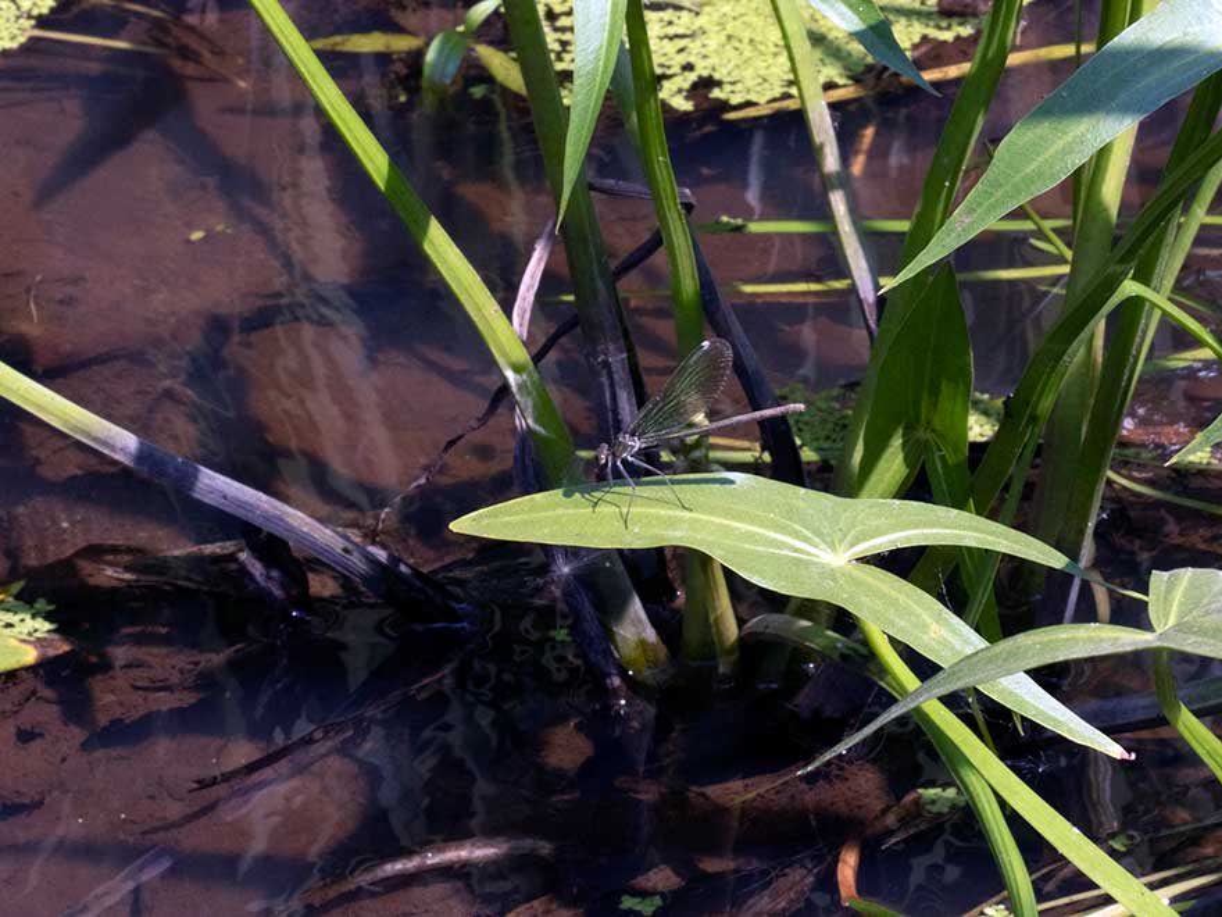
Query: So how far away from us is the sunlit leaf @ (794, 552) in this picture? In millimetres, please. No need to be exact.
Result: ~422 mm.
Query: please estimate depth for the spot at (249, 719)
In millimetres, please. No need to be exact.
Result: ~601 mm.
Query: Based on this photo, what's the distance between the sunlit leaf @ (794, 552) and the spot at (249, 719)? In millimetres, please. No need to be exact.
Result: ~251 mm.
Query: Could you work out the distance between the spot at (411, 719) and the spot at (185, 705)? In millimetres, please. No need to be exact.
Result: ~74 mm.
Query: please estimate depth for the spot at (131, 655)
In millimetres, please. No need to be exact.
Result: ~618 mm.
Query: Say the depth of the spot at (185, 705). In millimetres, please. No need to be exact.
Result: ~604 mm.
Query: At what distance from the camera does the spot at (411, 719) appear? In millimetres, please. No need to be exact.
Result: ~600 mm.
